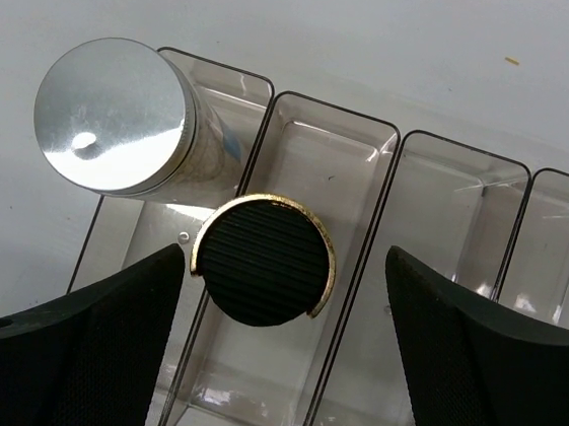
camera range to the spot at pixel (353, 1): 29.1 cm
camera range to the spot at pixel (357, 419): 28.6 cm
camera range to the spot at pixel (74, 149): 14.4 cm
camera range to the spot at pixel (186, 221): 29.5 cm
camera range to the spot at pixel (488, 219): 28.3 cm
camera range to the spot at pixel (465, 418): 7.7 cm
